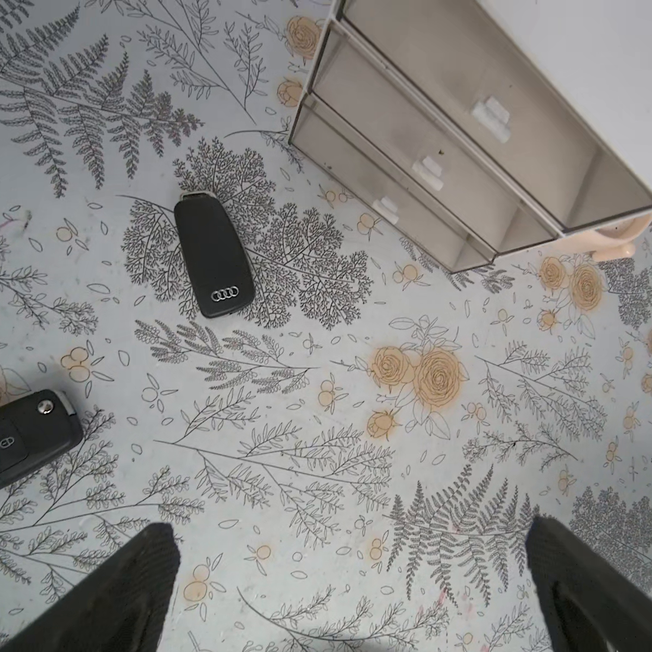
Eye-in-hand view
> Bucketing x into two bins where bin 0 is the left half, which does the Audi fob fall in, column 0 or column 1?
column 0
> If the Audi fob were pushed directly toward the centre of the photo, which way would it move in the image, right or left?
right
